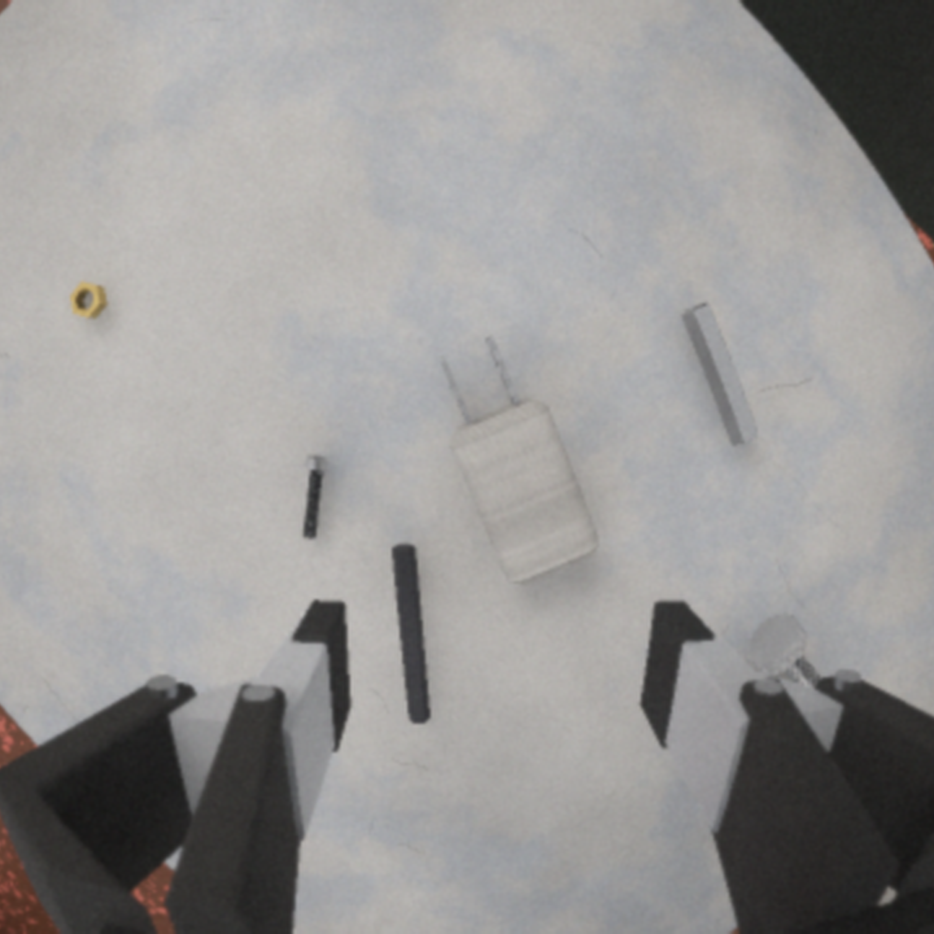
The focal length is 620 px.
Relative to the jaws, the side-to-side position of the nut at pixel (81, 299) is 11.7cm left.
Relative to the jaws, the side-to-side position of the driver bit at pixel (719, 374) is 6.2cm right.
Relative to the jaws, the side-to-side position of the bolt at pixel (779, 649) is 8.6cm right.
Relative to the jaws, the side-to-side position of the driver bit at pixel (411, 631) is 2.1cm left.
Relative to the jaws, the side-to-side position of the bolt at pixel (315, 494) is 4.6cm left.
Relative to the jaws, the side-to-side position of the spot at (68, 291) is 12.4cm left.
